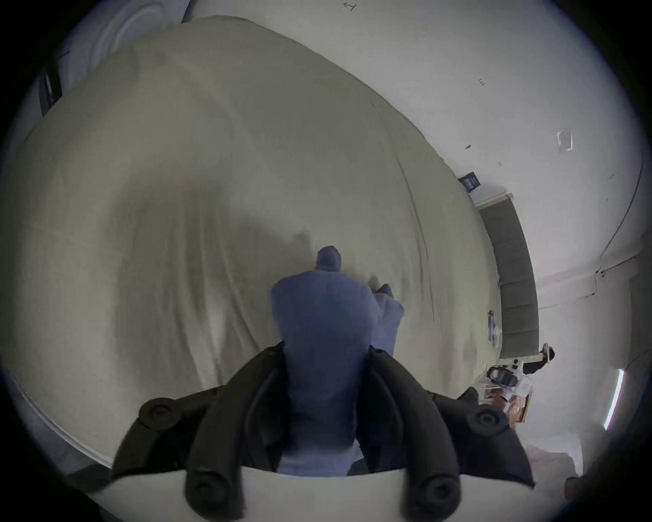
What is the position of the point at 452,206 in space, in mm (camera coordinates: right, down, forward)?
(513, -226, 655)

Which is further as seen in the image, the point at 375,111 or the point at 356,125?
the point at 375,111

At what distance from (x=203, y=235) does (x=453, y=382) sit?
63.4cm

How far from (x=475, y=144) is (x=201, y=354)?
1398 millimetres

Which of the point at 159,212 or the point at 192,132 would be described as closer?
the point at 159,212

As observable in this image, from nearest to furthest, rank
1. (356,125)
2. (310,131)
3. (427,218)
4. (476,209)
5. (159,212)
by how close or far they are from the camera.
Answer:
(159,212)
(310,131)
(356,125)
(427,218)
(476,209)

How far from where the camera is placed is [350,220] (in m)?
0.263

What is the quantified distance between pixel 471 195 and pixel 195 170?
1.665 metres

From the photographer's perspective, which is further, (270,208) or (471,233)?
(471,233)

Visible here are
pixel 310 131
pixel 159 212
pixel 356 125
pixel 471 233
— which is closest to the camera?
pixel 159 212

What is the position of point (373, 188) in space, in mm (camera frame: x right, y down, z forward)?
(82, -128, 316)

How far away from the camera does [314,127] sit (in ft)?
0.894

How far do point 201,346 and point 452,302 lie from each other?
0.527 meters

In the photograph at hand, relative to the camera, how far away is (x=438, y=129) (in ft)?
2.501

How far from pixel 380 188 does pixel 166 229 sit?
12.97 inches

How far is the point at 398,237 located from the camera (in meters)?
0.324

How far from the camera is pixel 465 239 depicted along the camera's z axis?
25.55 inches

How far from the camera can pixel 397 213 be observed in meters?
0.342

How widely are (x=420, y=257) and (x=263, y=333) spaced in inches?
12.71

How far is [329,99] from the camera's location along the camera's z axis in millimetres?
336

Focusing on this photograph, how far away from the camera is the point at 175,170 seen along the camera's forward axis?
0.461 feet

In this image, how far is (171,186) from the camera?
0.449 feet

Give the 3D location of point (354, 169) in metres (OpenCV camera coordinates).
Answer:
(0.046, -0.156, 0.299)
